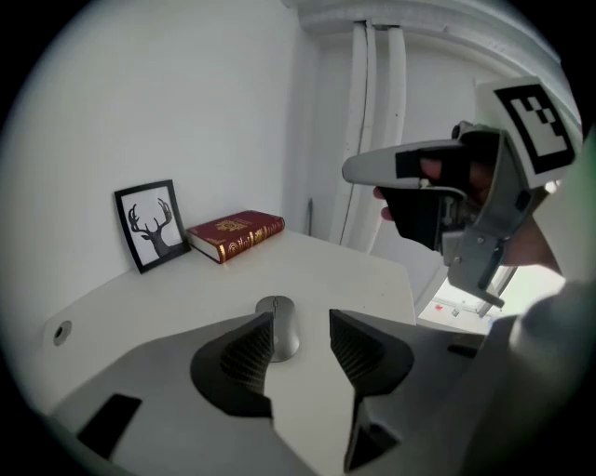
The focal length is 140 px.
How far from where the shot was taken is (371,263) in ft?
1.18

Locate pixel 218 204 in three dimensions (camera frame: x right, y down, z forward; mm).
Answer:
(-278, -116, 433)

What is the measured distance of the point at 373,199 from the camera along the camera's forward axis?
62.7 cm

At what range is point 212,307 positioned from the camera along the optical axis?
20.2 centimetres

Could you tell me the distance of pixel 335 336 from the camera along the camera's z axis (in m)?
0.09

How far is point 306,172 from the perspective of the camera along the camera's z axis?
89.1cm

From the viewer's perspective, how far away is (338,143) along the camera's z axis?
766mm

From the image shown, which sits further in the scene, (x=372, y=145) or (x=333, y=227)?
(x=333, y=227)

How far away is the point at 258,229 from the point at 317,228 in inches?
28.92

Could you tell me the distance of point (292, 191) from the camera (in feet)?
2.66

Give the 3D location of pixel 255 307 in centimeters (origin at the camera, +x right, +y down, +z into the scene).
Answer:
(-7.1, 11.0, 20.7)

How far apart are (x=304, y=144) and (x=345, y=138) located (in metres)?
0.28

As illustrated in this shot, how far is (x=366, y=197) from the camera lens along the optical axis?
0.66 metres

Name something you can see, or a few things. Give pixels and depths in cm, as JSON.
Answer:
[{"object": "mouse", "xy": [278, 325], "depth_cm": 17.4}]

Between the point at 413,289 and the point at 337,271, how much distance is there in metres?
0.95

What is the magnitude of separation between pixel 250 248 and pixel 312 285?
20.3 cm

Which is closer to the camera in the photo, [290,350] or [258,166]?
[290,350]

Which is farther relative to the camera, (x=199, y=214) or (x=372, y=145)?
(x=372, y=145)
